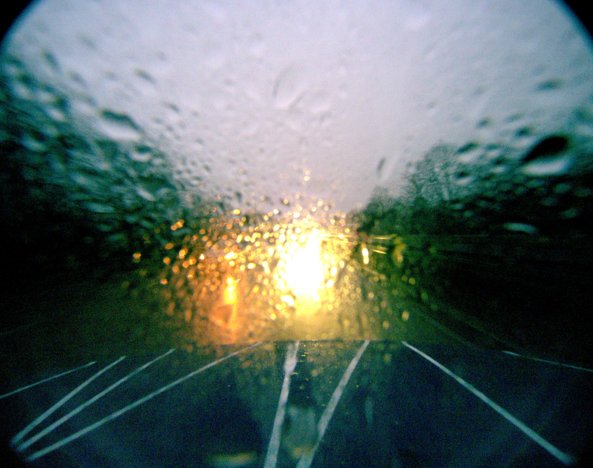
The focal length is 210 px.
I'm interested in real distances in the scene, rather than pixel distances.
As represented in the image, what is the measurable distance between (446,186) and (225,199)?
121 ft

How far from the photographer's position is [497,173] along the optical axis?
21.2m

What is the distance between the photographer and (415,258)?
675 centimetres

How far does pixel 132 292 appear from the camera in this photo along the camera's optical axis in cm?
693

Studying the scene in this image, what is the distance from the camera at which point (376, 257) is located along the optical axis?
11.4 metres

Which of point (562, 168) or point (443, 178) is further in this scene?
point (443, 178)

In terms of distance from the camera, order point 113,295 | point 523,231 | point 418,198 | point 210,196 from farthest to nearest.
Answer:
point 210,196 → point 418,198 → point 523,231 → point 113,295

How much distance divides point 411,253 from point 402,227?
41.5m

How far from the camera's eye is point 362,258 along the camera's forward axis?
11904mm

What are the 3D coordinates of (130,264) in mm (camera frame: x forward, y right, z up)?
(15257, -12213, -2028)

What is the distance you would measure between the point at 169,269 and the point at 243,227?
132ft

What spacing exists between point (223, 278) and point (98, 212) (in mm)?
13398

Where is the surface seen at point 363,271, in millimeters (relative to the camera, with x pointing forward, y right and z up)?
(8814, 2803, -1494)

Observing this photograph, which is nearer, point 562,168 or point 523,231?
point 562,168

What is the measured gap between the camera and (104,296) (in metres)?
6.61

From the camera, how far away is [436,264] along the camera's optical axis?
18.4ft

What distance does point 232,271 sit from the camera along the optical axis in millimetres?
10046

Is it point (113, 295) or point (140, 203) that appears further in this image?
point (140, 203)

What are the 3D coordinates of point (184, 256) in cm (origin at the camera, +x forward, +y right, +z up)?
(1875, -1021, -185)

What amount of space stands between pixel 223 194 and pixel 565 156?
39513mm

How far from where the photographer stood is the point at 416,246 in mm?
7428

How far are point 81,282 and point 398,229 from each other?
47900 millimetres

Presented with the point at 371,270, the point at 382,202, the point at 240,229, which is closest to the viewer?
the point at 371,270
